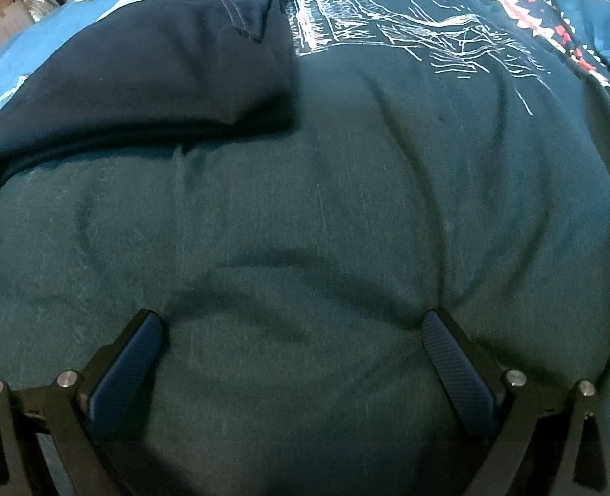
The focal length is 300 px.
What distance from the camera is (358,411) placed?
7.9 centimetres

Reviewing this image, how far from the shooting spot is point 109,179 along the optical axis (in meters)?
0.12

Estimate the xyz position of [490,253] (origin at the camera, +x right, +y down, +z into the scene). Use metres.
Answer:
(0.069, 0.003, 0.097)

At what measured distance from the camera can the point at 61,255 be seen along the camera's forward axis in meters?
0.10

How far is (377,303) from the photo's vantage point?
0.09m

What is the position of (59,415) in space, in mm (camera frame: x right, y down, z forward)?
(-58, 42, 46)

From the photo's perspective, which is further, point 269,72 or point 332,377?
point 269,72

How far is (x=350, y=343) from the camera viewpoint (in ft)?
0.29

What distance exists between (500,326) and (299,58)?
7.40 inches

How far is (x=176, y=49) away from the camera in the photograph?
0.15 metres

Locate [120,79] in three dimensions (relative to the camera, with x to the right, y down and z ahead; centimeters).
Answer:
(-10.8, -9.9, 13.3)

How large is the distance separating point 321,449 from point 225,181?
104 mm

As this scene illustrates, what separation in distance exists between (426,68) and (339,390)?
17.1 cm

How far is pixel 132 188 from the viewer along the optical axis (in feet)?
0.38

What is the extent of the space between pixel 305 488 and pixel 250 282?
0.07 m

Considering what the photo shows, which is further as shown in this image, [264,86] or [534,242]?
[264,86]

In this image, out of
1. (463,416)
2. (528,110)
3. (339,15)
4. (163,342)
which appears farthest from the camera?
(339,15)

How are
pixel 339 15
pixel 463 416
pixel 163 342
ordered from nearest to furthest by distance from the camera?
pixel 463 416, pixel 163 342, pixel 339 15

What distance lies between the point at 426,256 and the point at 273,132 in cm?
8.5

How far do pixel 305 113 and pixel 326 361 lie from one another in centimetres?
11.0

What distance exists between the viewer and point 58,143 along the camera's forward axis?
0.394 ft

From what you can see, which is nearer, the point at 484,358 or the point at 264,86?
the point at 484,358

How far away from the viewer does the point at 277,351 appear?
8.9 cm
